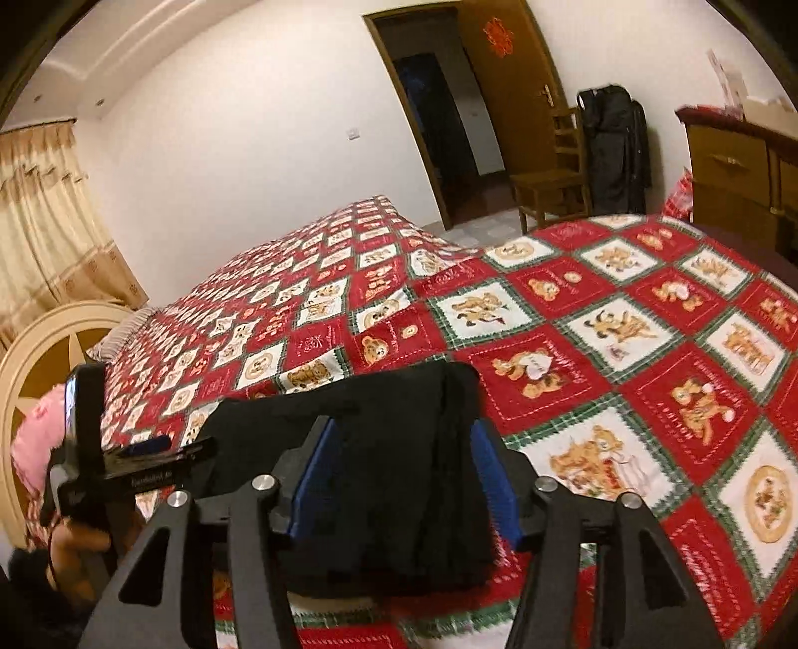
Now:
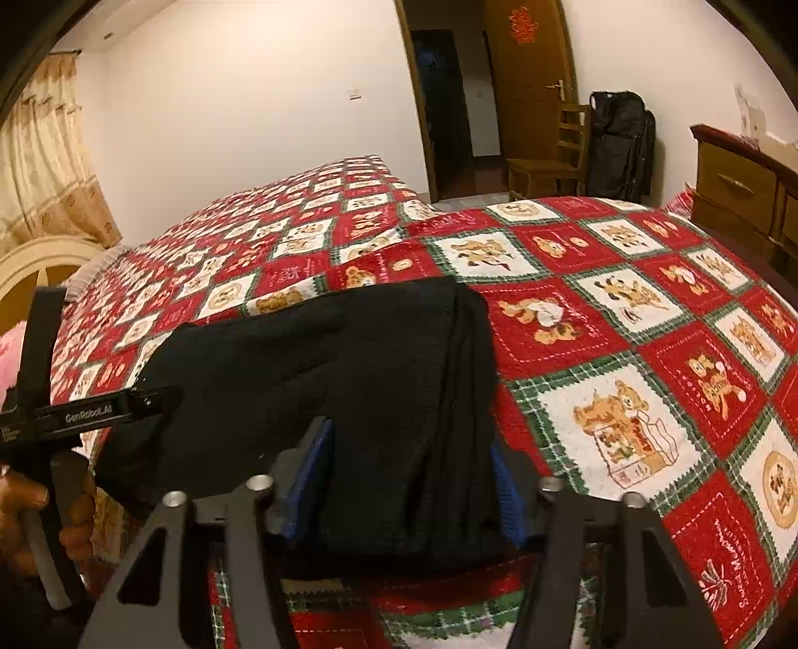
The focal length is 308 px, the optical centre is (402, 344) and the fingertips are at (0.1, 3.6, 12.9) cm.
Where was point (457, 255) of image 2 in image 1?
[456, 316]
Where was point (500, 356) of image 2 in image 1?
[491, 416]
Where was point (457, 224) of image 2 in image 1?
[457, 279]
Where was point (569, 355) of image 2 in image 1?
[552, 407]
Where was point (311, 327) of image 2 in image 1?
[333, 409]
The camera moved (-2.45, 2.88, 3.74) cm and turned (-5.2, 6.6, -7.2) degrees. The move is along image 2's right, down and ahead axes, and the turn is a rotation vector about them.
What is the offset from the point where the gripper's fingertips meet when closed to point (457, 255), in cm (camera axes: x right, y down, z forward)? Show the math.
Match in image 1: (456, 316)
Lens distortion: too large to triangulate
Estimated depth ≈ 26.0 cm
Right of the camera ≈ 4.8 cm
Down from the camera ≈ -7.8 cm
From the fingertips = (right, down, depth) − fingertips = (4.8, -7.8, 26.0) − (0.1, 3.6, 12.9) = (4.7, -11.4, 13.1) cm
Would the fingertips close on that exact spot? no
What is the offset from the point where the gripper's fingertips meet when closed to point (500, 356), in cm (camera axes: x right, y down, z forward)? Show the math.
Match in image 1: (491, 416)
Lens distortion: small
With the camera's turn undone = (491, 416) rotated by (5.2, -6.6, 7.2) degrees = (445, 394)
Shift in x = 445 − 500 = -55 px
Pixels from centre = 445 − 402 = 43 px
Depth = (focal length × move right − pixels from centre × move ahead) / shift = (308 × (-2.45) − 43 × 3.74) / (-55) = (-754.6 − 160.82) / (-55) = -915.42 / (-55) = 16.6 cm
Right of the camera ≈ 5.6 cm
Down from the camera ≈ 0.7 cm
From the fingertips = (right, down, depth) − fingertips = (5.6, 0.7, 16.6) − (0.1, 3.6, 12.9) = (5.5, -2.9, 3.7) cm
Would the fingertips close on that exact spot? no
